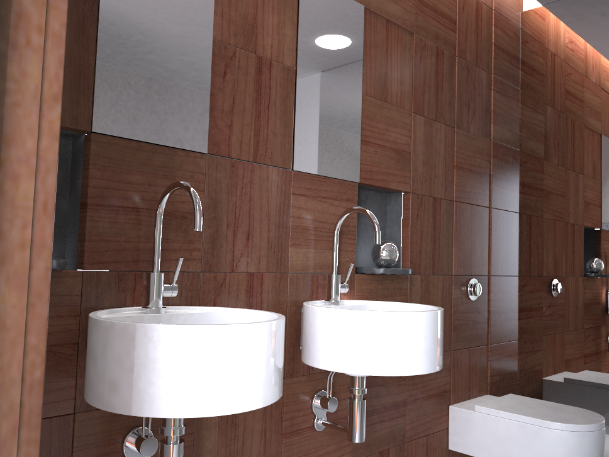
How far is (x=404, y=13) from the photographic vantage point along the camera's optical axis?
216cm

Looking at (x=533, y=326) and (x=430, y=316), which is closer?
(x=430, y=316)

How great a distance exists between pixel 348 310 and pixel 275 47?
82cm

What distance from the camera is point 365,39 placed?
78.6 inches

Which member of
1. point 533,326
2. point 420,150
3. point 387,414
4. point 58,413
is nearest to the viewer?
point 58,413

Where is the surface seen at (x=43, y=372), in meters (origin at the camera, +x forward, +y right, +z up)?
(0.57, -0.27, -0.15)

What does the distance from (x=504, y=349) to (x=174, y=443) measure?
190 cm

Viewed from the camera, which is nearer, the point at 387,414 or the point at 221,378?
the point at 221,378

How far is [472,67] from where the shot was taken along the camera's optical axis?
2.52 meters

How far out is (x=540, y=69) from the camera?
9.11 feet

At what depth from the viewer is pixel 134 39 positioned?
1.36 meters

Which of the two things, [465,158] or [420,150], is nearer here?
[420,150]

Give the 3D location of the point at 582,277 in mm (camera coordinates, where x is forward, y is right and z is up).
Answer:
(2572, 1287, -226)

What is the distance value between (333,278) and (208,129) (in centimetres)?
60

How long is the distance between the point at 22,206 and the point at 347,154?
4.70 feet

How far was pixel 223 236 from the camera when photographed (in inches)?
60.7

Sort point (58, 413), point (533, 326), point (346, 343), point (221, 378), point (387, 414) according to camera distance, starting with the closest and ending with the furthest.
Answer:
point (221, 378), point (58, 413), point (346, 343), point (387, 414), point (533, 326)

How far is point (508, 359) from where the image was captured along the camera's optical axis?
2689mm

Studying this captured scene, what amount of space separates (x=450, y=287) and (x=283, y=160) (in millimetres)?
1047

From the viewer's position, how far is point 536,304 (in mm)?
2714

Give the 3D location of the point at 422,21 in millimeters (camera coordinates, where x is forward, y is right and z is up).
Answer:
(2247, 477, 839)

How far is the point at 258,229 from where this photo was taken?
1632mm

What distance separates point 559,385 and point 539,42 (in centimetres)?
168
